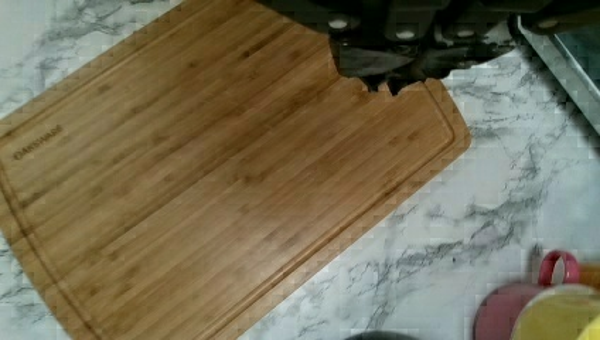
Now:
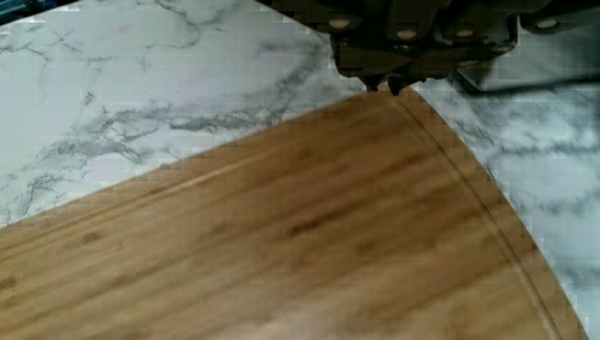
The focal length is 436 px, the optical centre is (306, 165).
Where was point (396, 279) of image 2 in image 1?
[318, 70]
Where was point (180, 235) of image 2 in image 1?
[167, 74]
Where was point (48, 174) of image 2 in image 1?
[49, 57]
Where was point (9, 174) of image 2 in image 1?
[16, 64]
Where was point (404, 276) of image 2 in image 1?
[322, 67]
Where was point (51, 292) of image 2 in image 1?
[90, 129]
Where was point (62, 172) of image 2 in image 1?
[59, 53]
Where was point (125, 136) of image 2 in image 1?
[98, 17]
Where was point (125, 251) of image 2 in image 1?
[132, 92]
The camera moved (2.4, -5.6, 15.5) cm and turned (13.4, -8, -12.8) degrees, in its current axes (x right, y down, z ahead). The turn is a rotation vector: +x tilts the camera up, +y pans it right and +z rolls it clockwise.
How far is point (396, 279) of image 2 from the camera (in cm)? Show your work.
Same point in image 1: (318, 70)
Lens distortion: small
Without the rotation = (318, 70) rotated by (-13.4, 8, 12.8) degrees = (388, 184)
Shift in y = 184 - 279 = -95 px
Pixels from centre = 184 - 165 = 19 px
Depth = (focal length · move down - pixels from centre · move ahead) / shift = (436 · (-5.6) - 19 · 15.5) / (-95) = (-2441.6 - 294.5) / (-95) = -2736.1 / (-95) = 28.8 cm
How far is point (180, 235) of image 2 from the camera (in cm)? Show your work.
Same point in image 1: (167, 74)
Lens distortion: small
Without the rotation = (167, 74) rotated by (-13.4, 8, 12.8) degrees = (245, 158)
Shift in y = 158 - 235 = -77 px
Pixels from centre = 158 - 165 = -7 px
Depth = (focal length · move down - pixels from centre · move ahead) / shift = (436 · (-5.6) - (-7) · 15.5) / (-77) = (-2441.6 - (-108.5)) / (-77) = -2333.1 / (-77) = 30.3 cm
